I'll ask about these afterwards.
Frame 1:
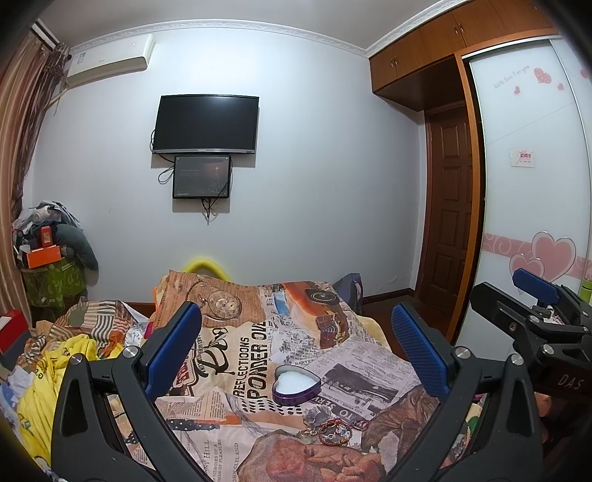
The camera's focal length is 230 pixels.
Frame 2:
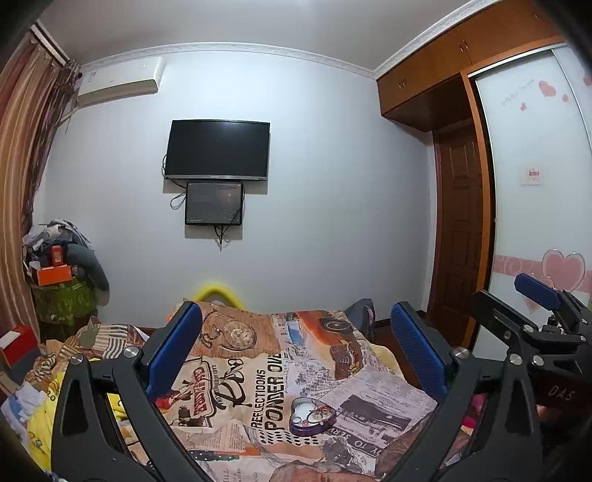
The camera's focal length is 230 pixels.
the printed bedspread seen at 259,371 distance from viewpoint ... 0.53 m.
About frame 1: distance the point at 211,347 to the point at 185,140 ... 1.34 m.
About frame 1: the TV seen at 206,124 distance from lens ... 1.32 m.
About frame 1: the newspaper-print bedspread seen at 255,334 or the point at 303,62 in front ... The newspaper-print bedspread seen at 255,334.
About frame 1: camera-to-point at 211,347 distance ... 0.48 m.
